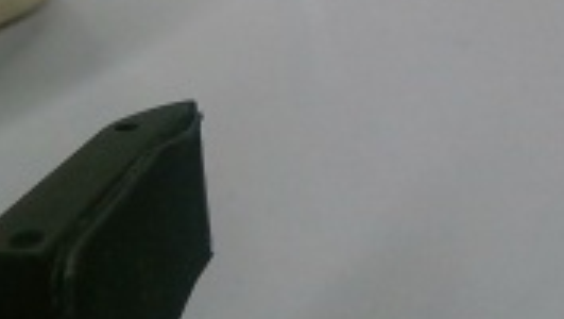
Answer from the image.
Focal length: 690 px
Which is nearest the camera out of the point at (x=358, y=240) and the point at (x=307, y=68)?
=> The point at (x=358, y=240), by the look of it.
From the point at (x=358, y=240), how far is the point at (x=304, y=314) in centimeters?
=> 2.6 centimetres or so.
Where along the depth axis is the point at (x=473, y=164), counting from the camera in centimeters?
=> About 20.8 centimetres from the camera.
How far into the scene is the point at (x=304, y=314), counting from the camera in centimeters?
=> Its depth is about 17.8 centimetres.
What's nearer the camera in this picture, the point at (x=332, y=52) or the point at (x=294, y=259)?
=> The point at (x=294, y=259) is nearer.
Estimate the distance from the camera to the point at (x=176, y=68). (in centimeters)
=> 22.9 centimetres, roughly.
